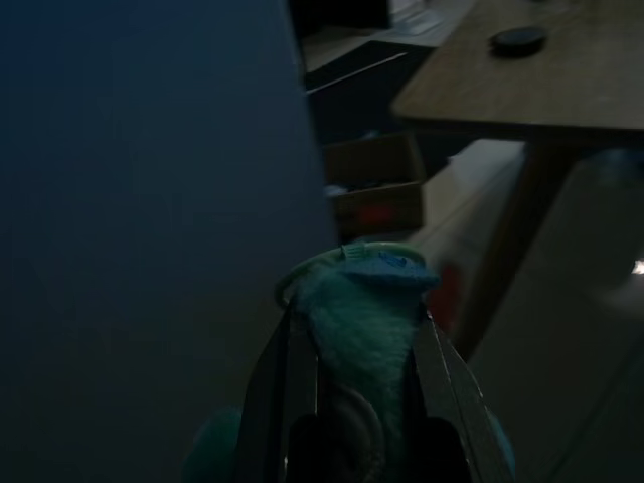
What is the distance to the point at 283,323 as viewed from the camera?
8.6 cm

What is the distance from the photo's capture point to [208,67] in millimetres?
269

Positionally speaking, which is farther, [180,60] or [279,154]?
[279,154]

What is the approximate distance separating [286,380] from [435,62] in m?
0.376

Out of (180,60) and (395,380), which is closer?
(395,380)

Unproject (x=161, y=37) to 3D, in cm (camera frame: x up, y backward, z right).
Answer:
(12.3, -24.3, -9.8)

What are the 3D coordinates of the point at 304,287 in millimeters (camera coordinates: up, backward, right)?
(-10, -90, -4)

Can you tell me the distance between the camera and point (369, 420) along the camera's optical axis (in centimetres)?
7.3

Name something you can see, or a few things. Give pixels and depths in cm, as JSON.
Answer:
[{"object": "keys", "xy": [364, 303], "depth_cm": 8.4}]

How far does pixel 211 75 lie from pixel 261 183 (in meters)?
0.094

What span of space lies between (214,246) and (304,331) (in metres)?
0.266

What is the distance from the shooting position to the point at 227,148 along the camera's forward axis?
0.304 meters

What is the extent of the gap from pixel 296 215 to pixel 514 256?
309 mm

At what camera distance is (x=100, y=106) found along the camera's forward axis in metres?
0.237

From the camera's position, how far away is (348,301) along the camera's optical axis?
85 millimetres

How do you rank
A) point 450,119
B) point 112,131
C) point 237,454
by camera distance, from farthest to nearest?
point 450,119, point 112,131, point 237,454

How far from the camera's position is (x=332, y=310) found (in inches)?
3.30

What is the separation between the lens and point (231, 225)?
1.109 feet
